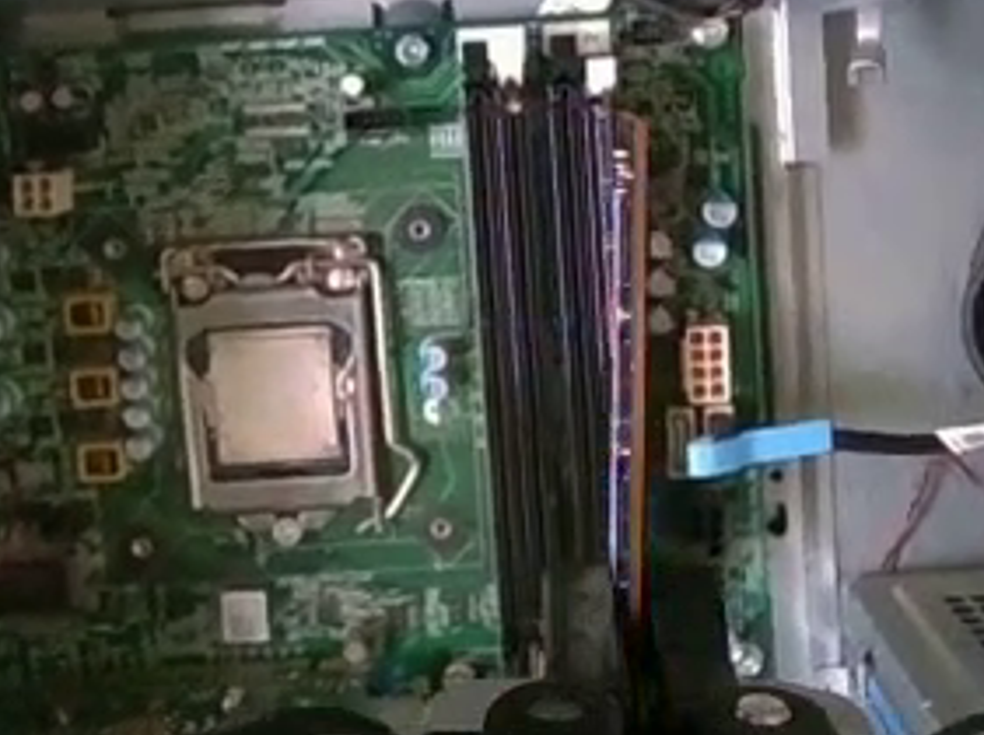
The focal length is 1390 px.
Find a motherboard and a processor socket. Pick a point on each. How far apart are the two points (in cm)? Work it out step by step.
Motherboard: pixel (141, 369), depth ~ 34.0 cm
Processor socket: pixel (281, 316), depth ~ 33.6 cm
Difference in the image plane ~ 3.8 cm
Depth difference = 34.0 - 33.6 = 0.4 cm
Total distance = sqrt(difference in the image plane**2 + depth difference**2) = sqrt(3.8**2 + 0.4**2) = 3.8 cm
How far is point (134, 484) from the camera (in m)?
0.34
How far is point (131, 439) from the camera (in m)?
0.34
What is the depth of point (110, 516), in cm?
34.5
